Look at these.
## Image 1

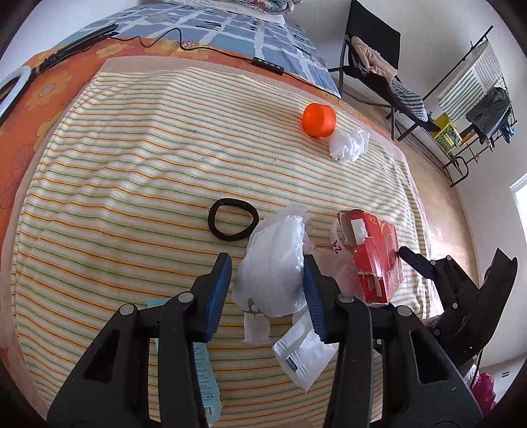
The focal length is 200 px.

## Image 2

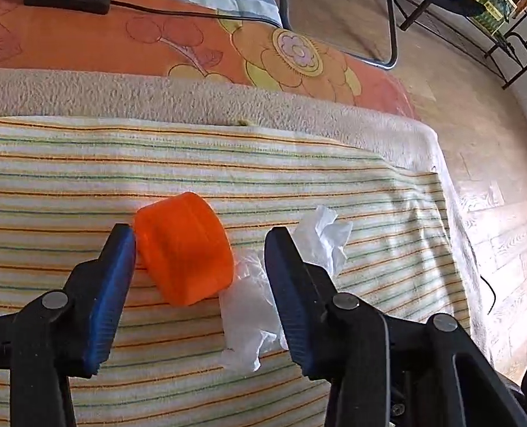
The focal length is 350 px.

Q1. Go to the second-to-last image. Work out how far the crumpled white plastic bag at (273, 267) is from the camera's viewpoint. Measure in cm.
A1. 10.0 cm

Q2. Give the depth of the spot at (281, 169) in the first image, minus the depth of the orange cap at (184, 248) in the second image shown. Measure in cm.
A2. 8.3 cm

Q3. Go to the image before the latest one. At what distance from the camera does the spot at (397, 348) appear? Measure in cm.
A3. 4.5 cm

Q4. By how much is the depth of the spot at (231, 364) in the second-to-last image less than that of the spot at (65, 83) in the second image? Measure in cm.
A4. 3.8 cm

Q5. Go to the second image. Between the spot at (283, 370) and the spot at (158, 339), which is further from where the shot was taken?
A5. the spot at (283, 370)

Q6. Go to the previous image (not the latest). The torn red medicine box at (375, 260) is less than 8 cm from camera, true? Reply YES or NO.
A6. NO

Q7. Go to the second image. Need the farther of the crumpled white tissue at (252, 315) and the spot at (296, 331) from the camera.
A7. the crumpled white tissue at (252, 315)

